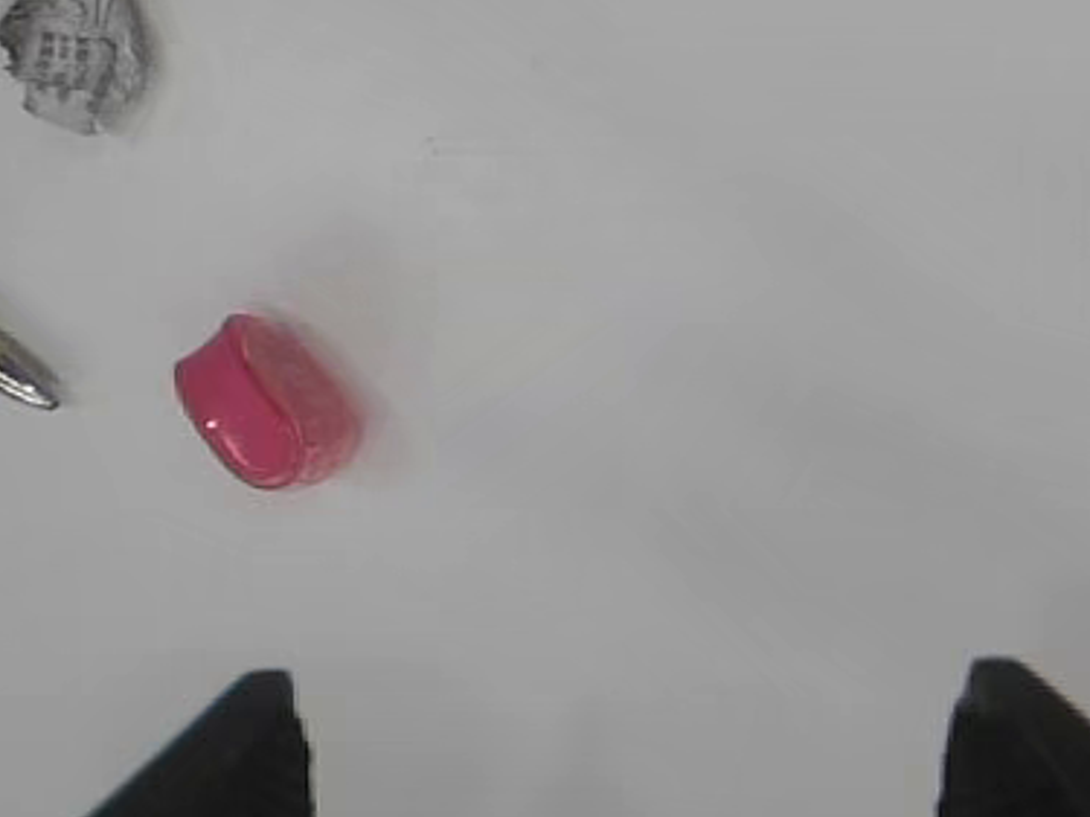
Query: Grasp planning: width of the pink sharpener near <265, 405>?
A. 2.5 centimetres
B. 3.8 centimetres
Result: B
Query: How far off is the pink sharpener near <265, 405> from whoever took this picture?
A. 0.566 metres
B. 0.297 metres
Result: B
